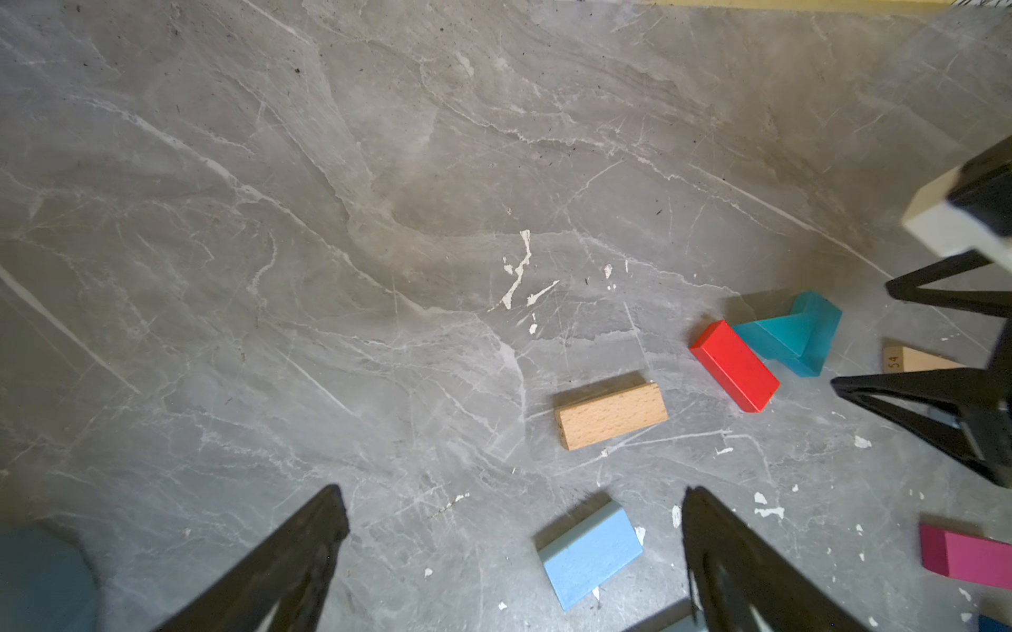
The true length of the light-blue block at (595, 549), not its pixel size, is 2.3 in.
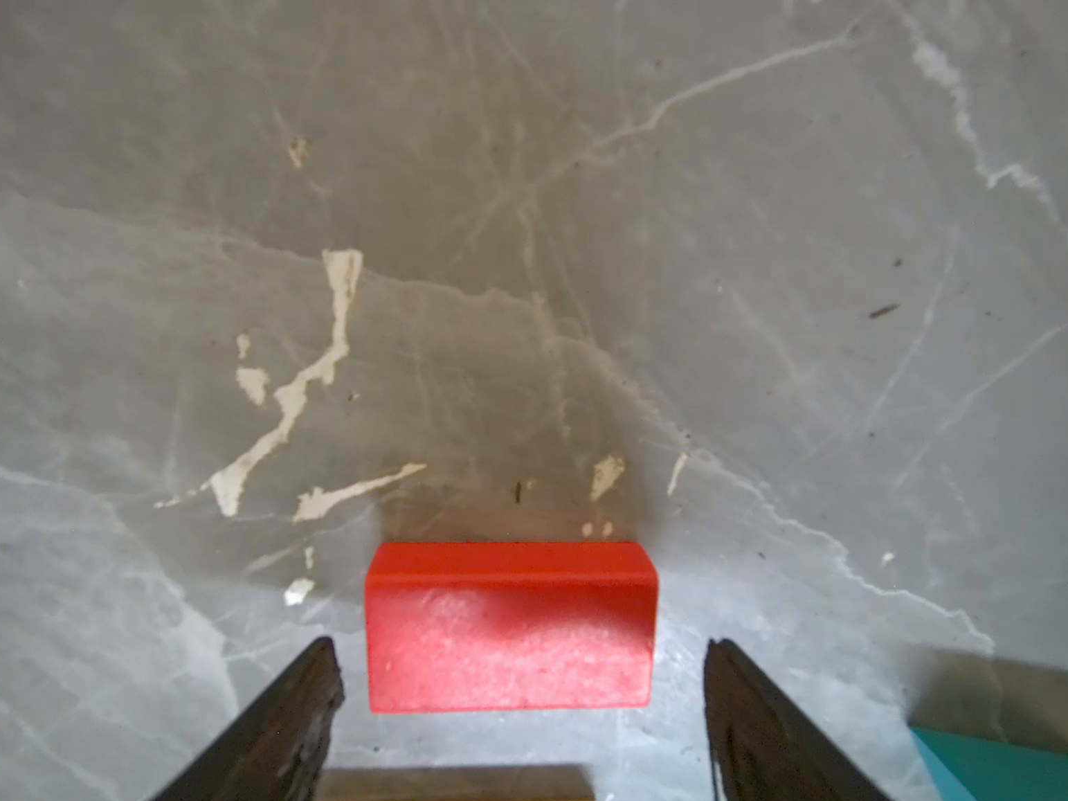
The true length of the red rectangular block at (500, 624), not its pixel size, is 2.3 in.
